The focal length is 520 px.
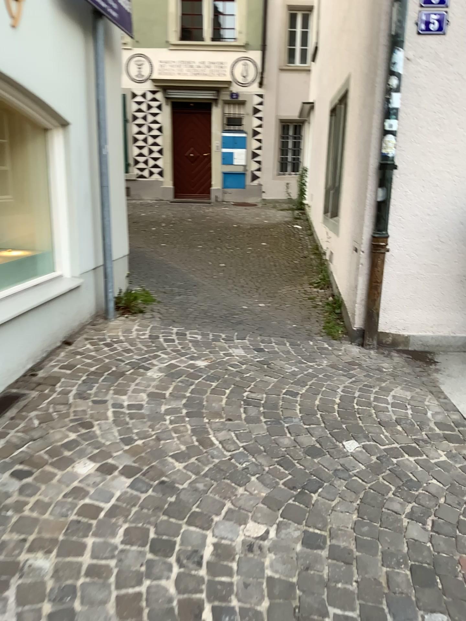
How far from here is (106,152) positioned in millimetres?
4535

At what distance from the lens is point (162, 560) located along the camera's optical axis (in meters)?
1.89

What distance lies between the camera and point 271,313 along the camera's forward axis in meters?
4.94

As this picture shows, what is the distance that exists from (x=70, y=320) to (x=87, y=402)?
3.80ft

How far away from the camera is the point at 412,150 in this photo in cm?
398

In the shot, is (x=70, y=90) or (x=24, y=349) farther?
(x=70, y=90)

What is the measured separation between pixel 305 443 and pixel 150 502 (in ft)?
2.98

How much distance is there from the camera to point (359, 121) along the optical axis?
14.6 feet

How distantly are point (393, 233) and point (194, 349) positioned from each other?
1837 mm

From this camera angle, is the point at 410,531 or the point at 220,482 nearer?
the point at 410,531

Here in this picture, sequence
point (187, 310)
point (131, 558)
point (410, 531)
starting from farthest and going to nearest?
point (187, 310)
point (410, 531)
point (131, 558)

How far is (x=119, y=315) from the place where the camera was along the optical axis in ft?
14.5

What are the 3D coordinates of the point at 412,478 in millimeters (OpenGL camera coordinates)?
(852, -808, -2467)

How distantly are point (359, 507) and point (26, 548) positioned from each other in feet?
4.46

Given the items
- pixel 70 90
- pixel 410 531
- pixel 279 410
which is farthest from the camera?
pixel 70 90

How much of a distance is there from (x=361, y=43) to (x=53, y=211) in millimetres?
2929

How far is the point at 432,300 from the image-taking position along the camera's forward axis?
13.8 ft

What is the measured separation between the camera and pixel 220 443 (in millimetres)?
2646

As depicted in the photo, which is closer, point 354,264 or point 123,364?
point 123,364

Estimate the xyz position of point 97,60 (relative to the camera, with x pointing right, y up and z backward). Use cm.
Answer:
(-112, 202, -421)

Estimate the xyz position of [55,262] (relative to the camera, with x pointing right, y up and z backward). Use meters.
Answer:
(-1.34, 0.35, -3.90)

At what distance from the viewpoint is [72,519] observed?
2.04m

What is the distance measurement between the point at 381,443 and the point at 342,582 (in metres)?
0.97
